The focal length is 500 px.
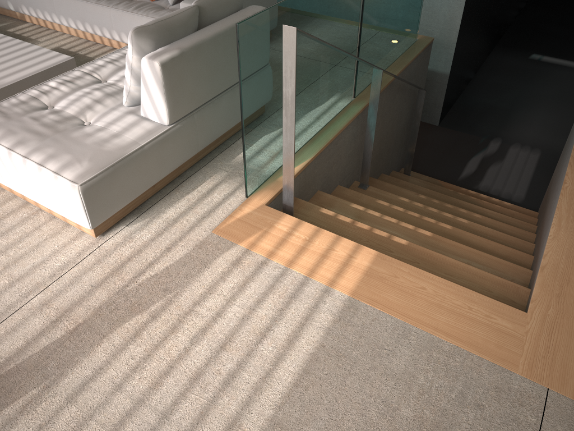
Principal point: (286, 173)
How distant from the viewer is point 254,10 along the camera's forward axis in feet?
9.83

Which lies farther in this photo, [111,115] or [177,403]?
[111,115]

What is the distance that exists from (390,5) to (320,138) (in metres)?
1.26

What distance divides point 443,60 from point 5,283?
16.6ft

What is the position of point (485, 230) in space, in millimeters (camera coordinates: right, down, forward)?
(1411, 401, 3517)

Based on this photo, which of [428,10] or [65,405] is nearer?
[65,405]

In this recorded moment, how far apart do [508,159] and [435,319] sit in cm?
415

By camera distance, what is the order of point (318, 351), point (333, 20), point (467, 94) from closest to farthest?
point (318, 351) < point (333, 20) < point (467, 94)

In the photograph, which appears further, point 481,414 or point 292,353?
point 292,353

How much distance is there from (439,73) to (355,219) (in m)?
3.47

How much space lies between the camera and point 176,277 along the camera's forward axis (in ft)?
7.47

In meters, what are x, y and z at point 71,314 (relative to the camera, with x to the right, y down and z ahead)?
(-0.92, 0.60, 2.11)

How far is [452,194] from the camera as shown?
15.2 ft

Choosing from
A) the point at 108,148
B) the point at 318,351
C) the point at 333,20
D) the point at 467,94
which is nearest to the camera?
the point at 318,351

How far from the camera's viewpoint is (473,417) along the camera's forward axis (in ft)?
5.78

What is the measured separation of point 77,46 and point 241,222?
2842 mm

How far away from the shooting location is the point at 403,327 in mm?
2065

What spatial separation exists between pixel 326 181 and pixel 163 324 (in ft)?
5.45

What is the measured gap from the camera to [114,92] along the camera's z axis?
288cm

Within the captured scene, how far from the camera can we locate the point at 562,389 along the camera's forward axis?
1848 millimetres

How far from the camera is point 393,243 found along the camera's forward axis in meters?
2.70

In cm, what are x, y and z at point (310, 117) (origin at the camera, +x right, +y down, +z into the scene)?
(15, -35, 312)

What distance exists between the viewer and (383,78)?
13.0ft
